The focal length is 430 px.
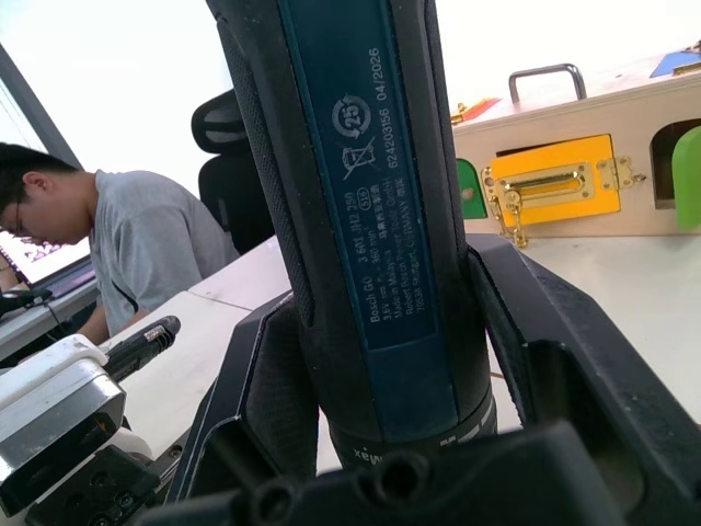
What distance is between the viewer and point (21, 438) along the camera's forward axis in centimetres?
12.2

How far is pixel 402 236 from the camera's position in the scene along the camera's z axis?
0.212 ft

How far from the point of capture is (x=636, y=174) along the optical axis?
13.25 inches

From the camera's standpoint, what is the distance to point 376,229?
64 millimetres

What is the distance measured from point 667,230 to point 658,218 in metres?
0.017

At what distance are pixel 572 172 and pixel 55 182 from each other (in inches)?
38.90

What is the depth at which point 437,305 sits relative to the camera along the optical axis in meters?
0.069

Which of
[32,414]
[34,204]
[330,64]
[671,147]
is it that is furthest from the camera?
[34,204]

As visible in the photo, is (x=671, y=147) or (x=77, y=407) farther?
(x=671, y=147)

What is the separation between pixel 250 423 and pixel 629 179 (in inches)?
14.94

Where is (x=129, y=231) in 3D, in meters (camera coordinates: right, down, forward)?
(-0.473, -0.059, 0.903)

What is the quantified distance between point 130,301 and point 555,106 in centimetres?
91.7

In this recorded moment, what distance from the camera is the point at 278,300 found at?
81mm

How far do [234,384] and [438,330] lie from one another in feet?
0.109

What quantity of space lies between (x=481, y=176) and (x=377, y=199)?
364mm

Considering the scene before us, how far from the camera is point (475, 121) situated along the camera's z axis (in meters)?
0.393

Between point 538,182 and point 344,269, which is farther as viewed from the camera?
point 538,182

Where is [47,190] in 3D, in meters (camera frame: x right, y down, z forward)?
(-0.645, -0.147, 0.892)

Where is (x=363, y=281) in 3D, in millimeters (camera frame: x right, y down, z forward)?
(2, 3, 66)

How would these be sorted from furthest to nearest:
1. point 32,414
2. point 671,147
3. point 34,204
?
1. point 34,204
2. point 671,147
3. point 32,414

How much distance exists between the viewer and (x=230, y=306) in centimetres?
46.6

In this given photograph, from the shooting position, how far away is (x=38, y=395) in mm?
127

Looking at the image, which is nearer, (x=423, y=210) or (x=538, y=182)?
(x=423, y=210)
